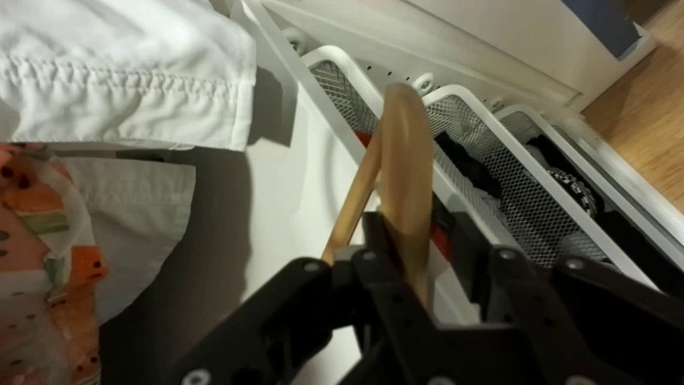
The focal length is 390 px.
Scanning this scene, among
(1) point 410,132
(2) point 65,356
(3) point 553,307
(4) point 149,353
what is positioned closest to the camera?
(3) point 553,307

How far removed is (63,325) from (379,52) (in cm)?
32.2

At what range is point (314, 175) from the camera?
0.667ft

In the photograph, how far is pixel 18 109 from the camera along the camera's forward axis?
0.136 m

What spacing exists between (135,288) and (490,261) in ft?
0.819

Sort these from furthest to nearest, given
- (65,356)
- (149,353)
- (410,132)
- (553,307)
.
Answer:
(149,353)
(65,356)
(410,132)
(553,307)

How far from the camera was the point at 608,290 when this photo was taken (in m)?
0.104

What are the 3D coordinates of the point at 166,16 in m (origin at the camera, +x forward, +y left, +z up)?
(0.159, 0.072, 0.072)

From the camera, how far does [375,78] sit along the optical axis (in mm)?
394

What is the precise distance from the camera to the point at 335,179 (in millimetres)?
193

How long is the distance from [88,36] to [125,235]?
0.126 m

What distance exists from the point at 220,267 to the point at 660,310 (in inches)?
9.47

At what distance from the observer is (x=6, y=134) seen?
0.137 metres

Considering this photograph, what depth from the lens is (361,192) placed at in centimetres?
17.3

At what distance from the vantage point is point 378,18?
1.201 ft

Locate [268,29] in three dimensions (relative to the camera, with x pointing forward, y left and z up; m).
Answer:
(0.244, 0.048, 0.103)

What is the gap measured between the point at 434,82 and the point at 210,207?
12.02 inches

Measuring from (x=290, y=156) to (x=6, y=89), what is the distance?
0.390 feet

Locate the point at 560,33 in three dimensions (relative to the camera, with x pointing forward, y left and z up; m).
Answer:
(0.563, -0.309, 0.233)

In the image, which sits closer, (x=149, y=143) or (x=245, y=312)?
(x=245, y=312)

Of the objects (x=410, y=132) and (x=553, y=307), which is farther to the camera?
(x=410, y=132)

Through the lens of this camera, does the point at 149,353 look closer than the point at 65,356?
No

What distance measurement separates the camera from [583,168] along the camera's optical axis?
520mm
